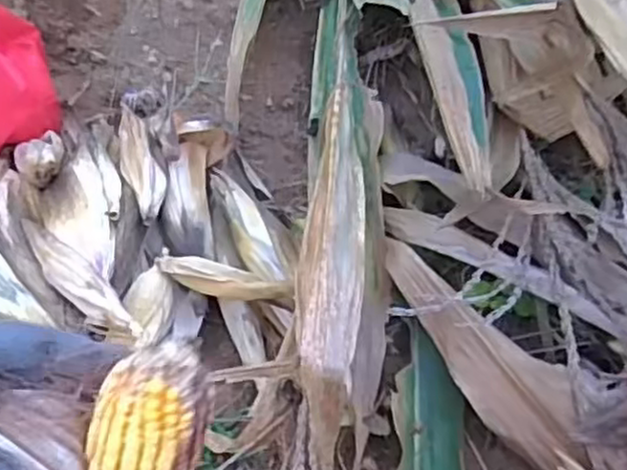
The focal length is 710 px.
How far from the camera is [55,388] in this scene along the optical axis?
0.968 ft

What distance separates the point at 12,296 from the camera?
727 millimetres

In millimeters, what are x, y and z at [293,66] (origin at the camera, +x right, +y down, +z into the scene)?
(-32, -250, 1059)

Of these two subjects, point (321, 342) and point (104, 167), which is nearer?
point (321, 342)

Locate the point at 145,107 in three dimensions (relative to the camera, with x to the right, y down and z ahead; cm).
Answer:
(-23.4, -17.8, 96.7)

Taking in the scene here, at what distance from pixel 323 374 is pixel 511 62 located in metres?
0.47

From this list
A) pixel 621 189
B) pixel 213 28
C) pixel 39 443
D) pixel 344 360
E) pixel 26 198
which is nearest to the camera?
pixel 39 443

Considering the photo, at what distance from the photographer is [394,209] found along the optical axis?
831 millimetres

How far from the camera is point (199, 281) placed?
2.545ft

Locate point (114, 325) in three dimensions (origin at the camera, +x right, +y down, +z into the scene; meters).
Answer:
(-0.192, 0.087, 0.664)

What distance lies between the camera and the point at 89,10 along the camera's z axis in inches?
45.92

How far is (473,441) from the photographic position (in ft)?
2.55

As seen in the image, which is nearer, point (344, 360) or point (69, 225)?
point (344, 360)

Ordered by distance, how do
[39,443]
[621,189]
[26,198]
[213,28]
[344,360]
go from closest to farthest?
[39,443] < [344,360] < [621,189] < [26,198] < [213,28]

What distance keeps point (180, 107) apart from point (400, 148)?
33.6 centimetres

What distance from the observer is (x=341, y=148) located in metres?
0.77

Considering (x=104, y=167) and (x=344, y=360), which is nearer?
(x=344, y=360)

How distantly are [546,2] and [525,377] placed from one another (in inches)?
14.64

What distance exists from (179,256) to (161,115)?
9.70 inches

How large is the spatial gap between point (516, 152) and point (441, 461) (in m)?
0.34

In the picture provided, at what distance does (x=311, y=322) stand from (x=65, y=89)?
639 millimetres

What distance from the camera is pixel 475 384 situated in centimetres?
71.7

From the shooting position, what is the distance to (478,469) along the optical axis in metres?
0.77
